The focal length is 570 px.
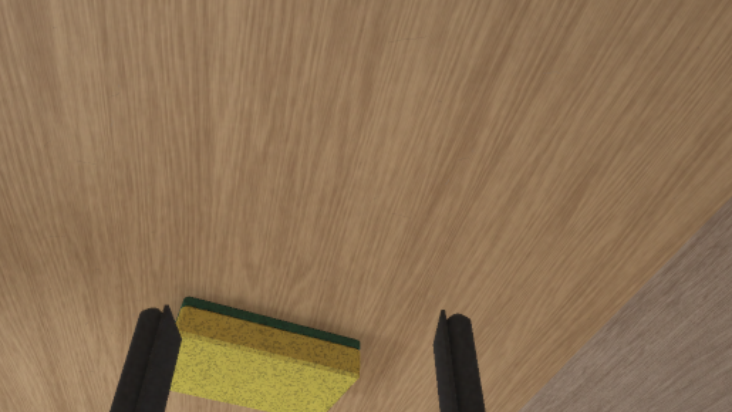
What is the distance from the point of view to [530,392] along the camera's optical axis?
409mm

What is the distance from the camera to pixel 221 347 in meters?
0.321

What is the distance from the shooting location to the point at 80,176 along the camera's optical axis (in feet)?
0.860

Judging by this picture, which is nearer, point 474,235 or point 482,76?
point 482,76

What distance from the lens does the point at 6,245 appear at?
298 mm

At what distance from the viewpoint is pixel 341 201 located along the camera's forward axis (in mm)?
273

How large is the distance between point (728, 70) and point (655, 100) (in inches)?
1.00

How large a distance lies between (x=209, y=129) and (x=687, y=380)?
242.2cm

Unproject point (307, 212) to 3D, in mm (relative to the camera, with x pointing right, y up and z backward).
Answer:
(-29, -3, -279)

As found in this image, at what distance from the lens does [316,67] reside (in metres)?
0.221

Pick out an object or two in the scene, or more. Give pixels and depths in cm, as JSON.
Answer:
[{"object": "sponge", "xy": [262, 361], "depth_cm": 33.2}]

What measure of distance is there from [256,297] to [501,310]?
0.473 feet

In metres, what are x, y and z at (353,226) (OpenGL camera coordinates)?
(-0.007, -0.010, -0.286)

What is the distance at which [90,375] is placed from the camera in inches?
15.87

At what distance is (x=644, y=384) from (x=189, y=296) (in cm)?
230.4

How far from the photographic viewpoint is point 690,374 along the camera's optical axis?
215.7 cm
